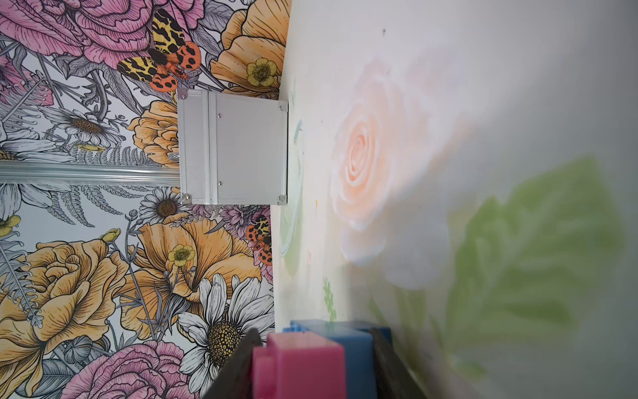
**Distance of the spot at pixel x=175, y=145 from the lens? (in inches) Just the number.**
23.2

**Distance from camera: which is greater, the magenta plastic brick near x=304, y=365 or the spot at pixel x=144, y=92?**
spot at pixel x=144, y=92

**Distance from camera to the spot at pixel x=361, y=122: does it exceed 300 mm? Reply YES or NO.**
NO

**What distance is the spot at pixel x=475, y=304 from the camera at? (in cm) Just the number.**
6.9

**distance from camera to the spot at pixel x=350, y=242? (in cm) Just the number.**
15.1

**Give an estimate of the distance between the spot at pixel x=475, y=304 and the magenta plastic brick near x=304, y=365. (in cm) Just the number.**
5.5

